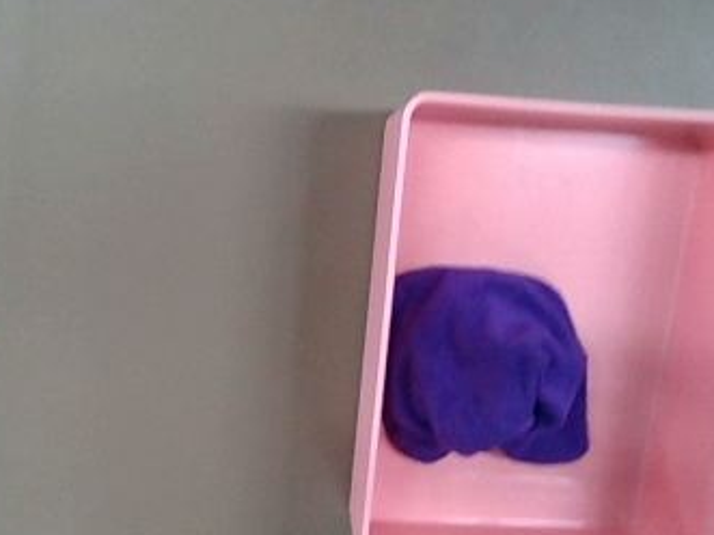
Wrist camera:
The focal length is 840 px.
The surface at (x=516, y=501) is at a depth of 642 mm.
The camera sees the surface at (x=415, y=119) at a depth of 575 mm.
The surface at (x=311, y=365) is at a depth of 598 mm.
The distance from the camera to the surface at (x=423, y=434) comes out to 589 mm.
